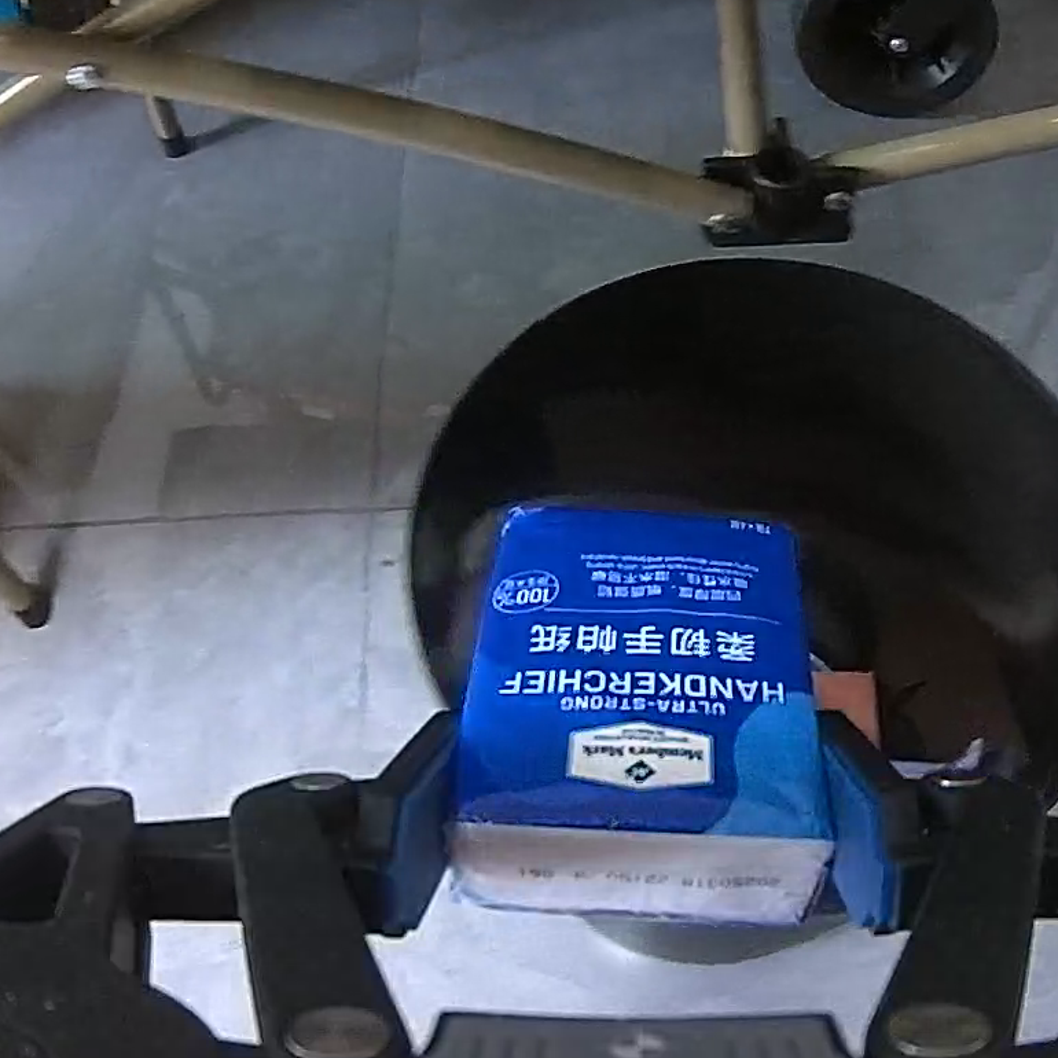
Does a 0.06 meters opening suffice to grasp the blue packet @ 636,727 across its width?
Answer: yep
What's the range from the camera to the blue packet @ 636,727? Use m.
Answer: 0.135 meters
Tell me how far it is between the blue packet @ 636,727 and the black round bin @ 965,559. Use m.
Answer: 0.286 meters
